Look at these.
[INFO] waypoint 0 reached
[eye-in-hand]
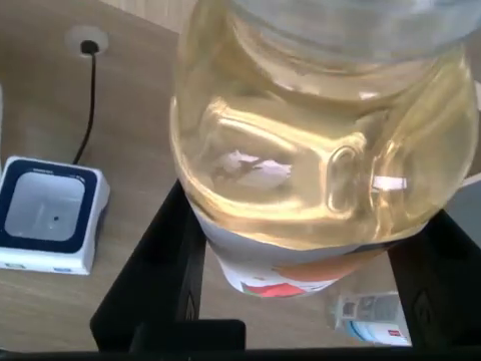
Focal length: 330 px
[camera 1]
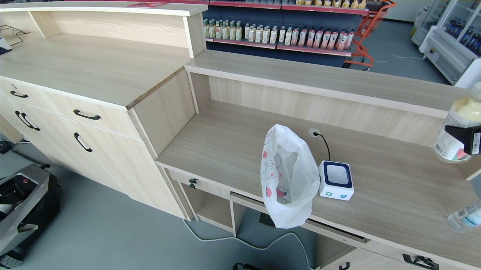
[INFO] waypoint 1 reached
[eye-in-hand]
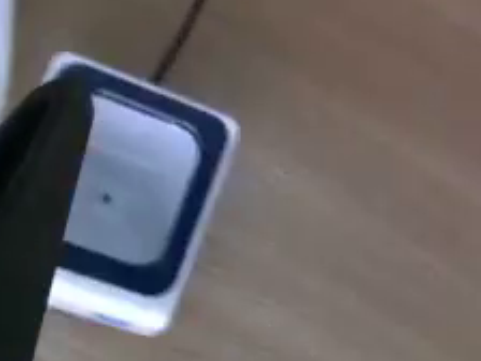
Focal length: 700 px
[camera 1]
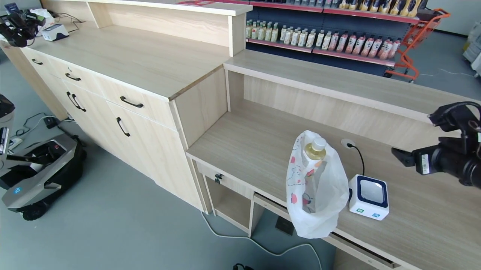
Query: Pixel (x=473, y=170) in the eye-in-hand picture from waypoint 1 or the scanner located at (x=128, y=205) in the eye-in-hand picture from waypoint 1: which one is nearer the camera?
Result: The scanner located at (x=128, y=205) in the eye-in-hand picture from waypoint 1.
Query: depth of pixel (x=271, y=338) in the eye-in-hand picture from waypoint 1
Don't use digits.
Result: Thirty-seven centimetres.
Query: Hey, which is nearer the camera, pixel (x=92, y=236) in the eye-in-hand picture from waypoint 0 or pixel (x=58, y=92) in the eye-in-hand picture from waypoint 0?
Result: Pixel (x=92, y=236) in the eye-in-hand picture from waypoint 0.
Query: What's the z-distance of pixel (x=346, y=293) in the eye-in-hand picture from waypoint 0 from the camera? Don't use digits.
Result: Forty-six centimetres.
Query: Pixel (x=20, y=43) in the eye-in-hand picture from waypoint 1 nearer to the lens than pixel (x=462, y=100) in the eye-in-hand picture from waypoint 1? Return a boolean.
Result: True
